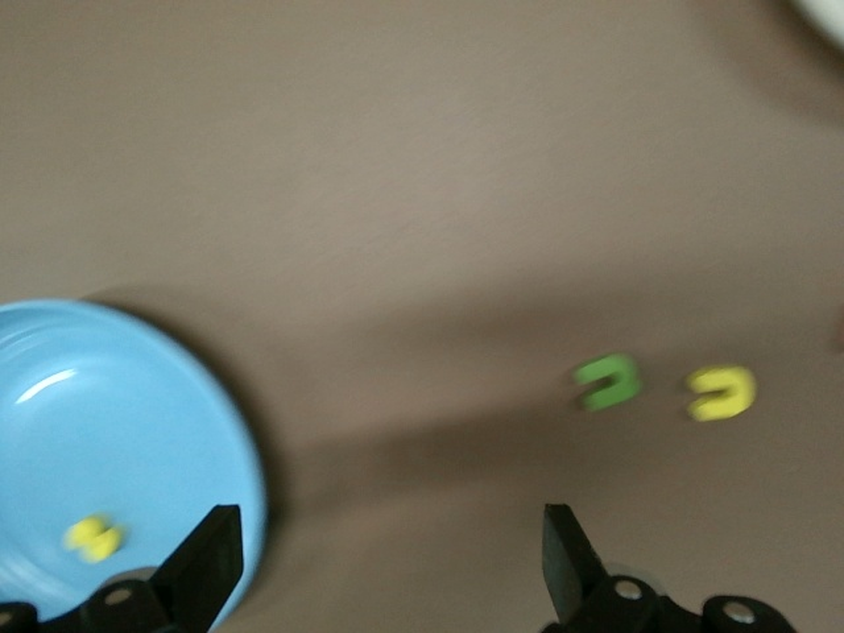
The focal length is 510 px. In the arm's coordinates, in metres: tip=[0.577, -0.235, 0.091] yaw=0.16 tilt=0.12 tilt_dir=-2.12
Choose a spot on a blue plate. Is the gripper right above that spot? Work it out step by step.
Blue plate: at (119, 427)
Where the gripper would land: (421, 409)
Error right in the picture ≈ -0.159 m
Error up in the picture ≈ -0.009 m
Picture right, in the arm's axes = (cos(yaw), sin(yaw)) = (cos(0.16), sin(0.16)) = (0.987, 0.159)
Picture up, in the arm's axes = (-sin(yaw), cos(yaw)) = (-0.159, 0.987)
Move = error right × picture right + error up × picture up = -0.159 × (0.987, 0.159) + (-0.009) × (-0.159, 0.987) = (-0.156, -0.034) m
Target = tip + move = (0.577, -0.235) + (-0.156, -0.034) = (0.421, -0.269) m
Distance to move = √((-0.156)² + (-0.034)²) = 0.160 m
Lined up (within 0.02 m)? 0.160 ≥ 0.02, so no
